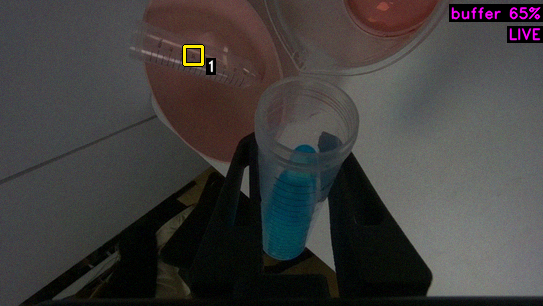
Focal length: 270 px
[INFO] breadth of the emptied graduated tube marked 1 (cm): 2.7
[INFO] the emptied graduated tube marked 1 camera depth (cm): 22.6
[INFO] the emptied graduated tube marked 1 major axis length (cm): 11.3
